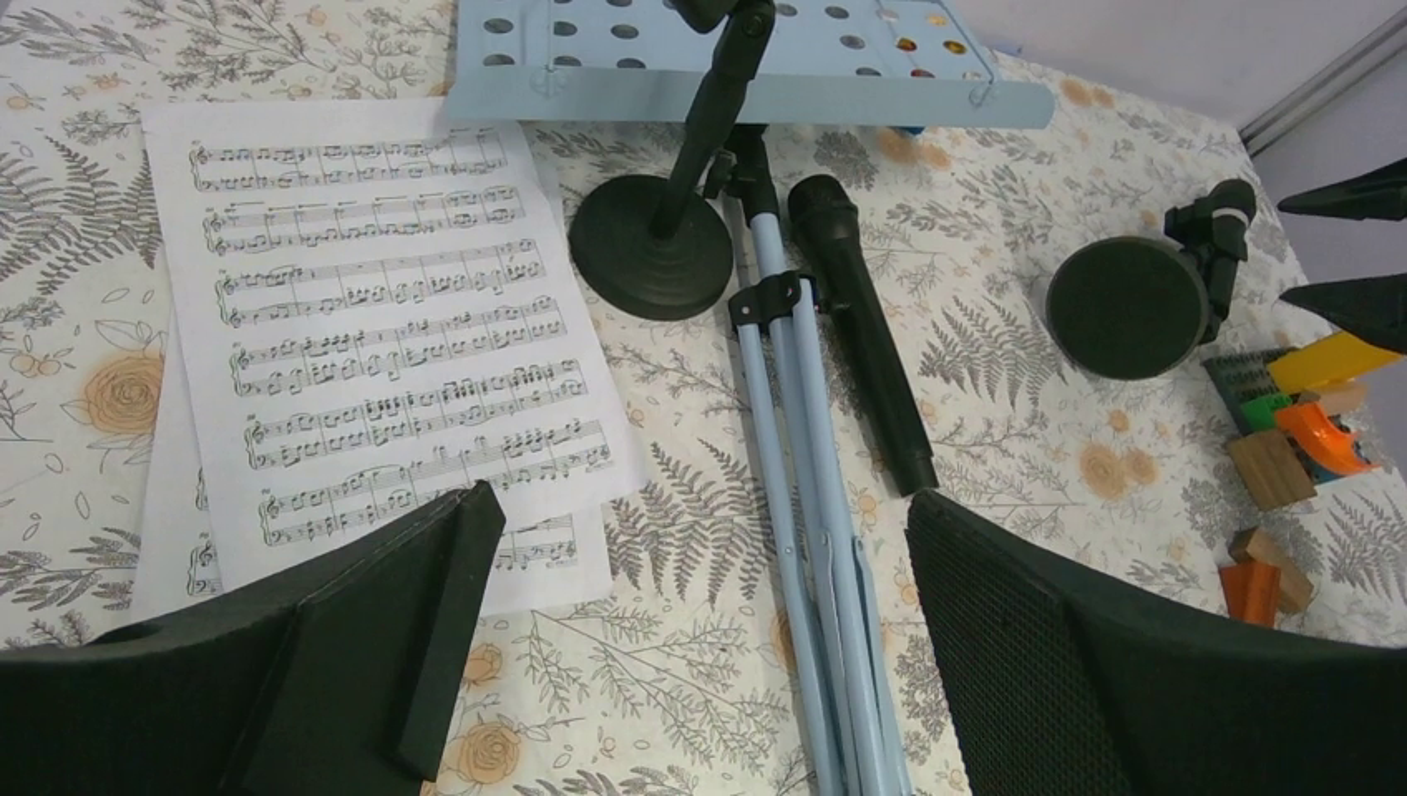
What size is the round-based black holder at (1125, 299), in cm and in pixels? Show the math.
Actual span ≈ 10.6 cm
Opposite edges: (1127, 237), (1127, 378)
Span in pixels = 378 - 237 = 141 px
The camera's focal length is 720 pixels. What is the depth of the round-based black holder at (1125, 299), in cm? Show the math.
Distance = focal length × actual span / span in pixels = 720 × 10.6 / 141 = 54.1 cm
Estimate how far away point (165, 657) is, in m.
0.060
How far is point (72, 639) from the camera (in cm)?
29.7
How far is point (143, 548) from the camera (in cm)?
31.5
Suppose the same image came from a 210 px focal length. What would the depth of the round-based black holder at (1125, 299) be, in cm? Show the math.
Distance = focal length × actual span / span in pixels = 210 × 10.6 / 141 = 15.8 cm
